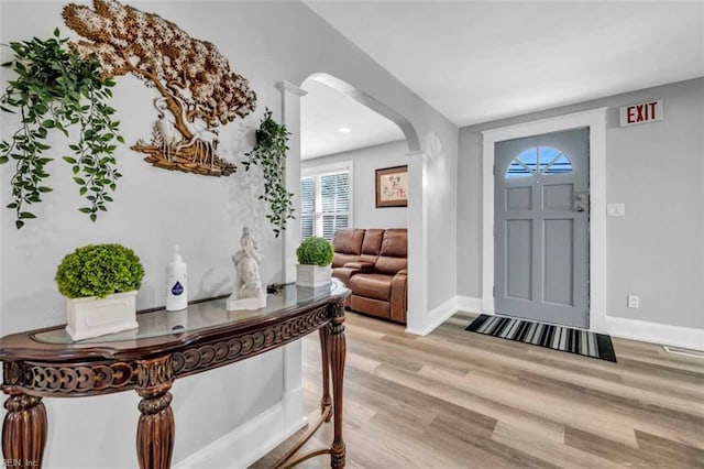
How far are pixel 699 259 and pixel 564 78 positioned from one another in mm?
1912

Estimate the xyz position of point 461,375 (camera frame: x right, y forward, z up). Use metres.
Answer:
(0.80, 2.26, -1.03)

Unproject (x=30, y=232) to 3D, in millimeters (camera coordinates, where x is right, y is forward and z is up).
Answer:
(-940, 904, 5)

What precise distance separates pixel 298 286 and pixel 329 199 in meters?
4.07

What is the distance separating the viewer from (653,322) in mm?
2824

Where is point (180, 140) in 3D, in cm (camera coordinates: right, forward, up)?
(-67, 122, 37)

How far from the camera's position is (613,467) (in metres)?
1.41

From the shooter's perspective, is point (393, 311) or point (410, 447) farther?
point (393, 311)

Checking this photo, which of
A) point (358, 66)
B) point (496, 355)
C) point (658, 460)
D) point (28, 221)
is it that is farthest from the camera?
point (496, 355)

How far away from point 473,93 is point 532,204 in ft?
4.50

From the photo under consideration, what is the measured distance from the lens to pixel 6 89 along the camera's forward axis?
33.7 inches

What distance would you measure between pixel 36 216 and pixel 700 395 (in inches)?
137

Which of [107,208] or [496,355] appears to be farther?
[496,355]

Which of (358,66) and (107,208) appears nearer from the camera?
(107,208)

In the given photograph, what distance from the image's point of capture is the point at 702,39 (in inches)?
82.1

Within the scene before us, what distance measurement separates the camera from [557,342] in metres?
2.84

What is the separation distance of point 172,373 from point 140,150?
2.59 ft

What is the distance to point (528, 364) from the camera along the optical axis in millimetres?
2432

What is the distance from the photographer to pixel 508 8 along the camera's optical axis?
1772 mm

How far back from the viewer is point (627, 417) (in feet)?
5.78

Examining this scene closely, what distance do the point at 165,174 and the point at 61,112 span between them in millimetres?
384

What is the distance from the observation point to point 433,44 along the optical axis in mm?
2109

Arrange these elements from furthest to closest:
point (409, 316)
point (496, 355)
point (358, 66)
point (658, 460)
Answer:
point (409, 316) → point (496, 355) → point (358, 66) → point (658, 460)
